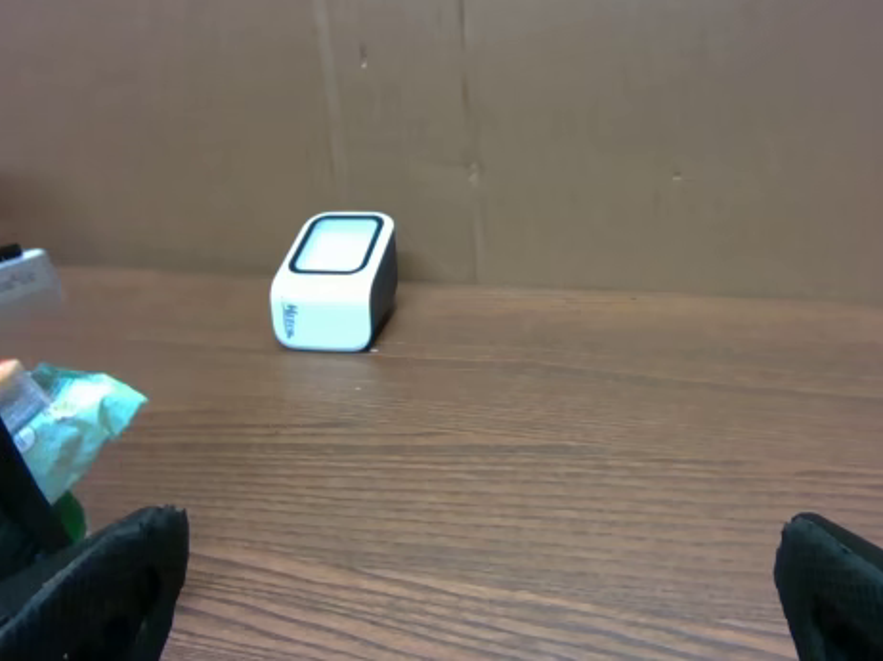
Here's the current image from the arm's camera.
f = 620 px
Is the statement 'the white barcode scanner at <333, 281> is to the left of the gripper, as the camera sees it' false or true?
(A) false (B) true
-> (B)
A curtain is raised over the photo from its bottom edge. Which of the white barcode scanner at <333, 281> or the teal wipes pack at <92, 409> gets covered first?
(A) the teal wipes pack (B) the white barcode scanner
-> (A)
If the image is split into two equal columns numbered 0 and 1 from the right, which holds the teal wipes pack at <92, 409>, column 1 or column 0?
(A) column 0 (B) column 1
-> (B)
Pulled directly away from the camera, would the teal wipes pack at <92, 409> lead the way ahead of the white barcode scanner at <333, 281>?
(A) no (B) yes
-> (A)
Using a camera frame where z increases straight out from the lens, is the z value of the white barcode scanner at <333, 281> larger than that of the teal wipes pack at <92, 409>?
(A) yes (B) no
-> (A)
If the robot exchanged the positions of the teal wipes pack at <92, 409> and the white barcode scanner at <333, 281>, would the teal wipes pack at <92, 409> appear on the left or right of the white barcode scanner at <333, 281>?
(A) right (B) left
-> (A)
